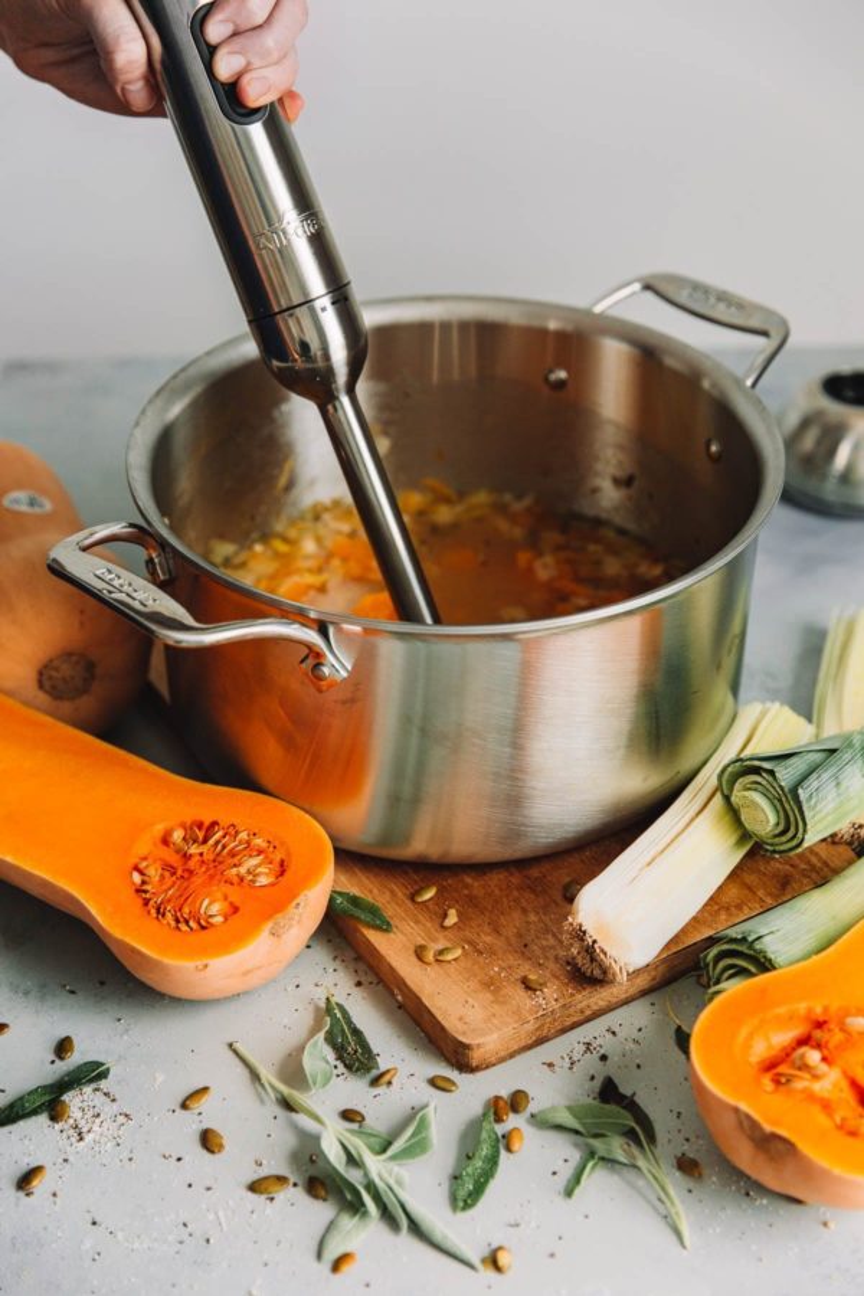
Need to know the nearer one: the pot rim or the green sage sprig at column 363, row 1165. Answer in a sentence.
That's the green sage sprig.
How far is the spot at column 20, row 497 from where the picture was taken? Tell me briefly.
Maybe 99.8 cm.
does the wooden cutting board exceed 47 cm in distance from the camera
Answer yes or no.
Yes
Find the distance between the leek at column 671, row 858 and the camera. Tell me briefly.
Roughly 87.6 cm from the viewpoint.
